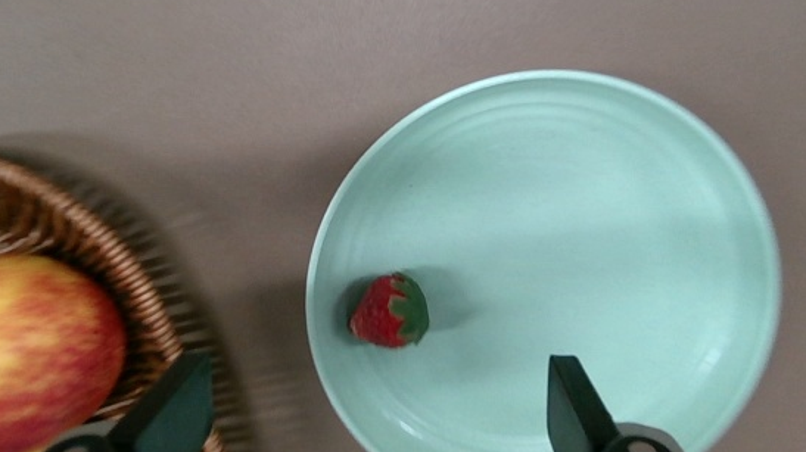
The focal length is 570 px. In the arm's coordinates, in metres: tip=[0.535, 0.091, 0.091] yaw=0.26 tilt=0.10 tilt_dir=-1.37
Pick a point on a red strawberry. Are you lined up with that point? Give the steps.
Red strawberry: pixel (391, 315)
Going straight down, the gripper lands at: (395, 253)
Offset right in the picture ≈ 0.000 m
Offset up in the picture ≈ -0.016 m
Picture right, in the arm's axes = (cos(yaw), sin(yaw)) = (cos(0.26), sin(0.26)) = (0.966, 0.257)
Picture up, in the arm's axes = (-sin(yaw), cos(yaw)) = (-0.257, 0.966)
Move = offset right * picture right + offset up * picture up = 0.000 * (0.966, 0.257) + (-0.016) * (-0.257, 0.966) = (0.004, -0.015) m
Target = tip + move = (0.535, 0.091) + (0.004, -0.015) = (0.539, 0.076) m
Distance to move = sqrt(0.004^2 + (-0.015)^2) = 0.016 m
Lined up (within 0.02 m)? 0.016 < 0.02, so yes
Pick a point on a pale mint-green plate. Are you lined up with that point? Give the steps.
Pale mint-green plate: pixel (568, 215)
Going straight down, the gripper lands at: (395, 253)
Offset right in the picture ≈ 0.077 m
Offset up in the picture ≈ 0.015 m
Picture right, in the arm's axes = (cos(yaw), sin(yaw)) = (cos(0.26), sin(0.26)) = (0.966, 0.257)
Picture up, in the arm's axes = (-sin(yaw), cos(yaw)) = (-0.257, 0.966)
Move = offset right * picture right + offset up * picture up = 0.077 * (0.966, 0.257) + 0.015 * (-0.257, 0.966) = (0.071, 0.034) m
Target = tip + move = (0.535, 0.091) + (0.071, 0.034) = (0.606, 0.125) m
Distance to move = sqrt(0.071^2 + 0.034^2) = 0.079 m
Lined up (within 0.02 m)? 0.079 >= 0.02, so no
